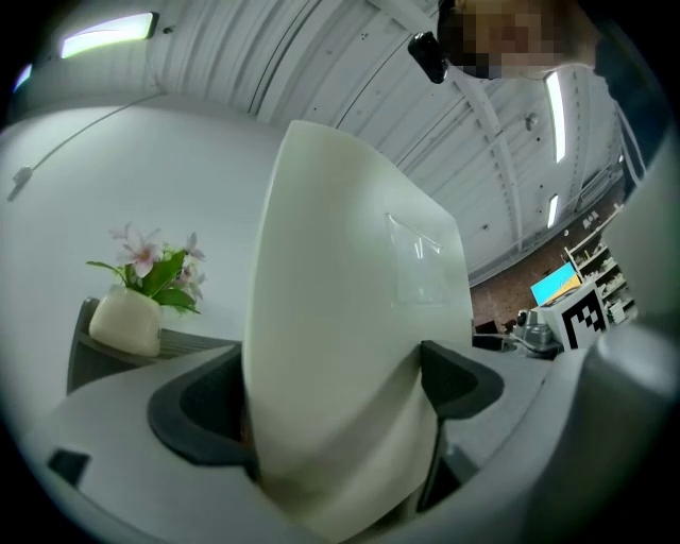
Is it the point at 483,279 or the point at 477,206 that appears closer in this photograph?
the point at 477,206

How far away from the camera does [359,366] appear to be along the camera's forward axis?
0.09 meters

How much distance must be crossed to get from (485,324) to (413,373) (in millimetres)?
6017

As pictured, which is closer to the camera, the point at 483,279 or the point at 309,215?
the point at 309,215

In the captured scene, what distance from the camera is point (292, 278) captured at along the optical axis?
0.08 meters

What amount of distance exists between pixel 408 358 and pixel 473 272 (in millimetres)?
5902

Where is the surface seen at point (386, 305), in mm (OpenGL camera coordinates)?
(30, -23, -101)

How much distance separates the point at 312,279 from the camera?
8.5 centimetres

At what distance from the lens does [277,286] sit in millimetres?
78

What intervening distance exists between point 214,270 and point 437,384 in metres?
0.43

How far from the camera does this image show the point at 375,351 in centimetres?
9.3

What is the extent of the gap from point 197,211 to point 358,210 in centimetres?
49.5

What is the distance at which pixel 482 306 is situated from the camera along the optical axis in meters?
4.04

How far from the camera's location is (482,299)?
410.1 cm

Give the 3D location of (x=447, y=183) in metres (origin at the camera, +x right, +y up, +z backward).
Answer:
(1.410, 1.148, -1.727)

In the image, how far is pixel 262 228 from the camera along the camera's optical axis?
0.264ft

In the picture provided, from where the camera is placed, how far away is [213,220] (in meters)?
0.37

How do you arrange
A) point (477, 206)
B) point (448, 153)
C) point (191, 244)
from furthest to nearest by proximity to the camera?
point (477, 206) → point (448, 153) → point (191, 244)

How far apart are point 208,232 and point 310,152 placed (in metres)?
0.40

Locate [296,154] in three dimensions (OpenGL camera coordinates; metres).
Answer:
(-0.031, 0.084, -0.099)

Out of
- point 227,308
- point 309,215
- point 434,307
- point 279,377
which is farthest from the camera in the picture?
point 227,308

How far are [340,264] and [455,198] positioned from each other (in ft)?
8.80

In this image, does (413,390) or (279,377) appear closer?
(279,377)
